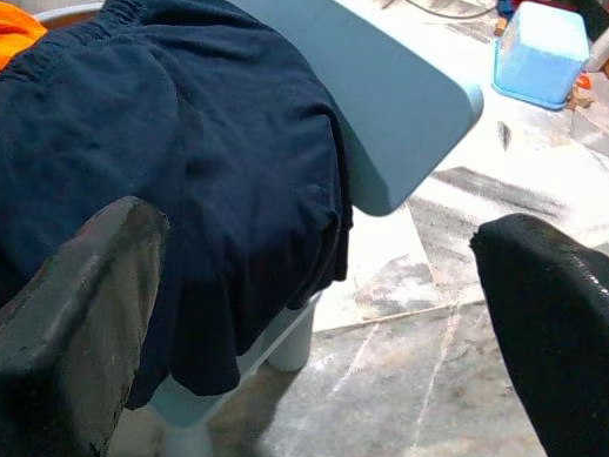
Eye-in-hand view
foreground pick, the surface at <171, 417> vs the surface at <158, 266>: surface at <158, 266>
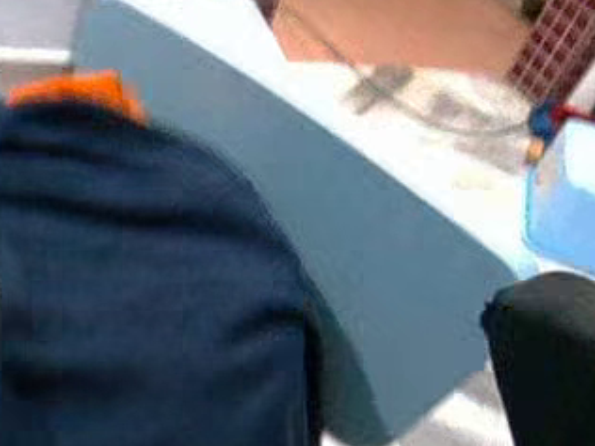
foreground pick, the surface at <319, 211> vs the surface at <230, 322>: surface at <230, 322>
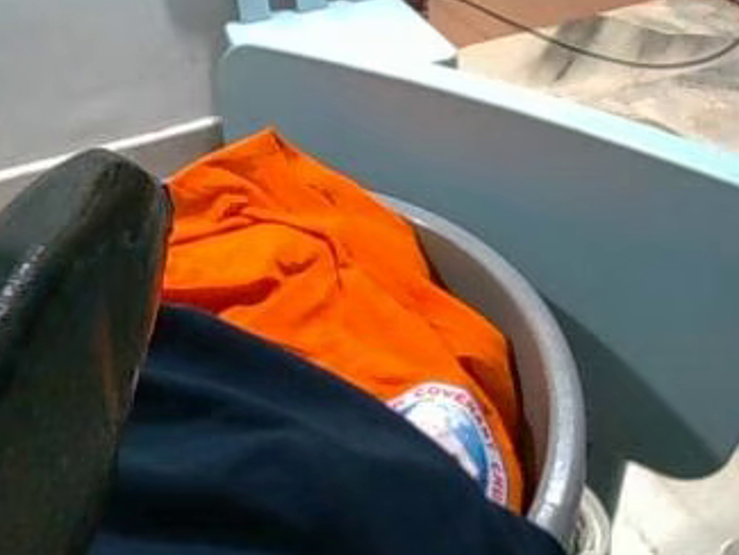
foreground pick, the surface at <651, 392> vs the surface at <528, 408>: surface at <528, 408>
